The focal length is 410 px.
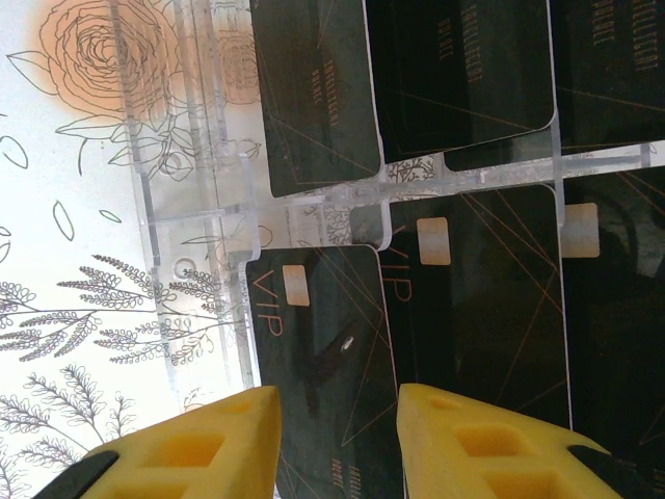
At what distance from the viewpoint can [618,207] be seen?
70mm

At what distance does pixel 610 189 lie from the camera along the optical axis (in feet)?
0.231

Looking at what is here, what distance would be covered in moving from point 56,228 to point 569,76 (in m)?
0.146

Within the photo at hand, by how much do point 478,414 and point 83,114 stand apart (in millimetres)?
143

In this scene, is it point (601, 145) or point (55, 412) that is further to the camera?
point (55, 412)

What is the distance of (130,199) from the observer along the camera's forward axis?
136 mm

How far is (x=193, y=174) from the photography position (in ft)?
0.467

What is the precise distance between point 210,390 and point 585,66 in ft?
0.475

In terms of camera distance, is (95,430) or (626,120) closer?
(626,120)

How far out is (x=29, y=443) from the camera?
12.9cm

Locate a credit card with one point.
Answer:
(323, 344)

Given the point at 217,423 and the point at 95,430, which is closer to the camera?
the point at 217,423

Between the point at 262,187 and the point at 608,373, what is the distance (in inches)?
4.64

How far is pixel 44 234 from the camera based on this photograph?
128 millimetres

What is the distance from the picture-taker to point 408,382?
0.319 feet

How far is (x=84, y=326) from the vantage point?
5.24 inches

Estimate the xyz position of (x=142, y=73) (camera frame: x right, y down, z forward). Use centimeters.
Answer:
(-6.5, -5.9, 13.5)

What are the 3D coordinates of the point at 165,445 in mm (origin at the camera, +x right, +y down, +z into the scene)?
(-29, 33, 68)
